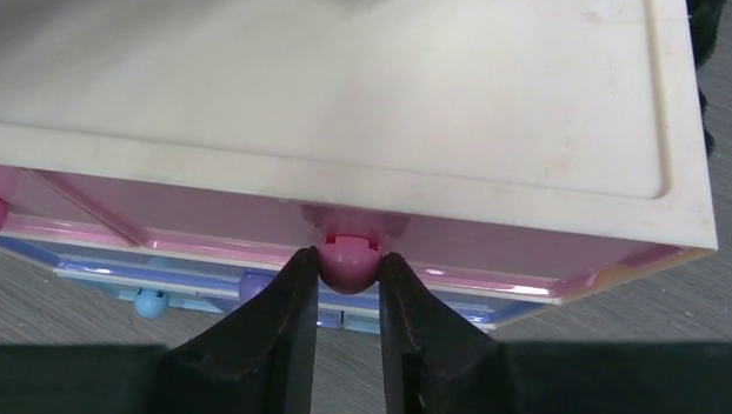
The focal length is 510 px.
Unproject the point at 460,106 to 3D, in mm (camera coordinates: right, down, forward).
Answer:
(23, -24, 122)

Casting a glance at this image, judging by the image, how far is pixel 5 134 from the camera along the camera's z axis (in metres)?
0.11

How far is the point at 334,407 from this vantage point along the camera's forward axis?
0.32m

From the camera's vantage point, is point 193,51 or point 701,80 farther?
point 701,80

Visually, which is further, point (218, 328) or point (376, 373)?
point (376, 373)

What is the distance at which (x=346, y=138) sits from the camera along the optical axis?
0.12 m

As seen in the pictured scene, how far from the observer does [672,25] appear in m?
0.13

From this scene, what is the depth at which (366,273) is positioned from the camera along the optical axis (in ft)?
0.45

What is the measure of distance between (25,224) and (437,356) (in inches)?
5.57

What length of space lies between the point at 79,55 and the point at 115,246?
0.07m

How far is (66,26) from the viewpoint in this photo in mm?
121

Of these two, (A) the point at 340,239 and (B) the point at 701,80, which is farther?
(B) the point at 701,80

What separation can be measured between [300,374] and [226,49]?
0.257ft

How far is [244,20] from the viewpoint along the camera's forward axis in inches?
4.94

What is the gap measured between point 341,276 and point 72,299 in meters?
0.27

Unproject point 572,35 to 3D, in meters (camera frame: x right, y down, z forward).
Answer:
(0.053, -0.044, 0.129)

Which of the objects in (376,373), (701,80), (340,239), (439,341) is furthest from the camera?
(701,80)

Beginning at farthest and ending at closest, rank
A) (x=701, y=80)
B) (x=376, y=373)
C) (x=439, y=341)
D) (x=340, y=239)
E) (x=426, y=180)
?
(x=701, y=80) > (x=376, y=373) > (x=340, y=239) > (x=426, y=180) > (x=439, y=341)

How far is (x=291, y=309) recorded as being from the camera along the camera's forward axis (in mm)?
100

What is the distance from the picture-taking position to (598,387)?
3.3 centimetres

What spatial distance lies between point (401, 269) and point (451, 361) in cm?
5.4

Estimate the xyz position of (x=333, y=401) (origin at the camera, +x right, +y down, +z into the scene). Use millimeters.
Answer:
(-20, 121, 316)

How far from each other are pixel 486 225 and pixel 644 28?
6.9cm
